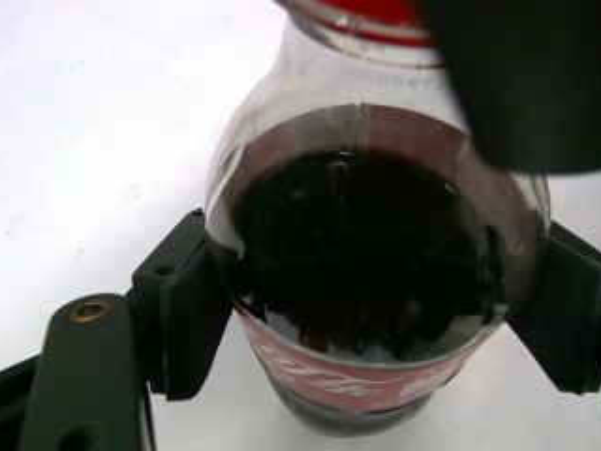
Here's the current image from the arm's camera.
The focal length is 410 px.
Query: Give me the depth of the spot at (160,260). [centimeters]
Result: 8.2 cm
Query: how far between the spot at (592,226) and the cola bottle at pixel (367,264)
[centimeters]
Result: 21.4 cm
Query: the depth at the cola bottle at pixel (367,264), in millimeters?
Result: 67 mm
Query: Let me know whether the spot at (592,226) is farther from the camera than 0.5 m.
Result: No
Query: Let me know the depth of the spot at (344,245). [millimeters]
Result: 67 mm
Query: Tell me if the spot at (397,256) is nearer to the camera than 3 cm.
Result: No
